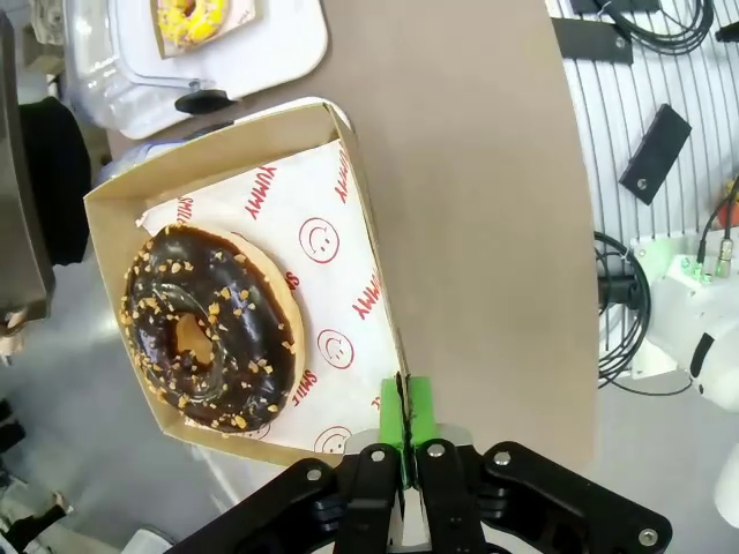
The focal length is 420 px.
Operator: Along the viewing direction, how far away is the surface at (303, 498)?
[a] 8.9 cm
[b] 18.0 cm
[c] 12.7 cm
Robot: a
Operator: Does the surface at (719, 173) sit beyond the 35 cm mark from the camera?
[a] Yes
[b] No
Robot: a
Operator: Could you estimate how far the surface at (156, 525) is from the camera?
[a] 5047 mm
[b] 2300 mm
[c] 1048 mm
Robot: b
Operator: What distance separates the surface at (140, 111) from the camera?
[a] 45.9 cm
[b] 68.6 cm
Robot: a
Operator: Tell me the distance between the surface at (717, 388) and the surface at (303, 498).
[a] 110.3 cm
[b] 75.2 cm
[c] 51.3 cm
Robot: c
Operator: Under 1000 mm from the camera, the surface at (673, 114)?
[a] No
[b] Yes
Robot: b
